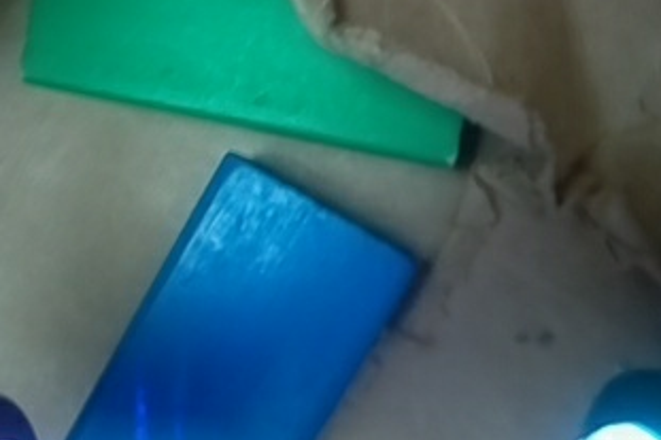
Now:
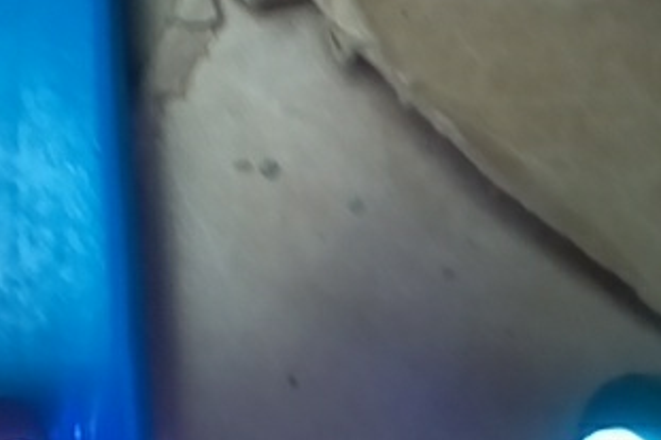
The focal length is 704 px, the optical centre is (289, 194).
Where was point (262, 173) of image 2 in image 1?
[541, 347]
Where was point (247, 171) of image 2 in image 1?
[528, 346]
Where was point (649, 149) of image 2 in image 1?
out of view
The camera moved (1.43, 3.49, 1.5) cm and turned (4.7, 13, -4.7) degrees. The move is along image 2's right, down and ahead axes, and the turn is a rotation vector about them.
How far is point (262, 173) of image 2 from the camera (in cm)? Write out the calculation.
Same point in image 1: (541, 347)
Lens distortion: small
With the camera's turn undone = (541, 347) rotated by (-4.7, -13, 4.7) degrees = (360, 413)
Disparity in y = 413 − 173 = 240 px
Pixels from centre = 413 − 194 = 219 px
Depth = (focal length × move down − pixels from centre × move ahead) / disparity = (704 × 3.49 − 219 × 1.5) / 240 = (2456.96 − 328.5) / 240 = 2128.46 / 240 = 8.9 cm
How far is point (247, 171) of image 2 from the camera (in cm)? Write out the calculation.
Same point in image 1: (528, 346)
Lens distortion: small
With the camera's turn undone = (528, 346) rotated by (-4.7, -13, 4.7) degrees = (348, 411)
Disparity in y = 411 − 171 = 240 px
Pixels from centre = 411 − 194 = 217 px
Depth = (focal length × move down − pixels from centre × move ahead) / disparity = (704 × 3.49 − 217 × 1.5) / 240 = (2456.96 − 325.5) / 240 = 2131.46 / 240 = 8.9 cm
